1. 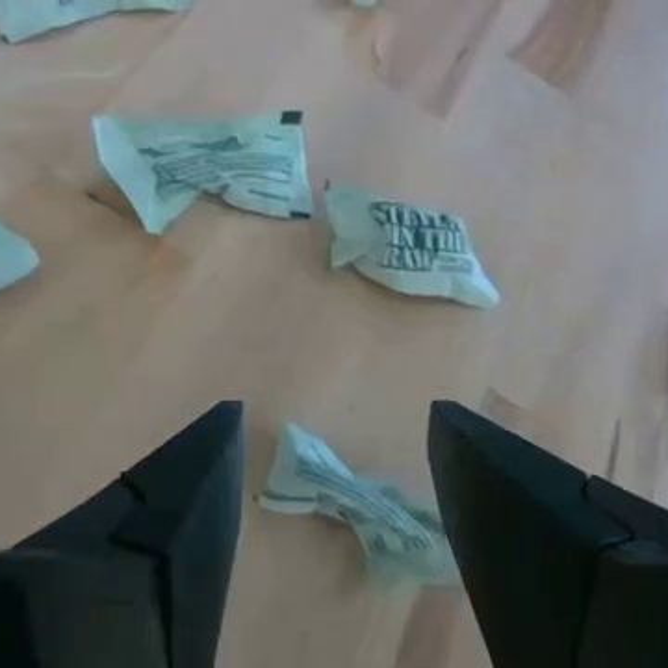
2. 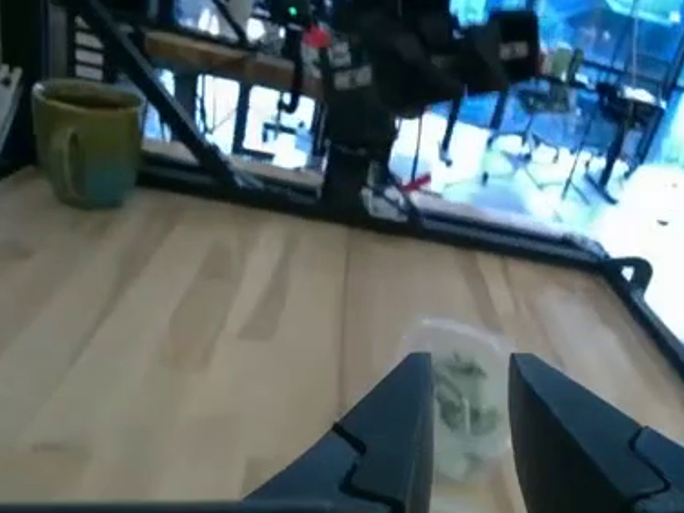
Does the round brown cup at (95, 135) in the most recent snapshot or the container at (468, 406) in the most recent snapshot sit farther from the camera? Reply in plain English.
Between the round brown cup at (95, 135) in the most recent snapshot and the container at (468, 406) in the most recent snapshot, the greater distance from the camera belongs to the round brown cup.
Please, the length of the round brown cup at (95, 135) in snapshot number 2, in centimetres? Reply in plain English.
The longest measurement of the round brown cup at (95, 135) in snapshot number 2 is around 13.2 centimetres.
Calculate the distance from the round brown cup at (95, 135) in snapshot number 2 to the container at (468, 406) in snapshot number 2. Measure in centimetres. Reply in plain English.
The distance of the round brown cup at (95, 135) in snapshot number 2 from the container at (468, 406) in snapshot number 2 is about 43.1 centimetres.
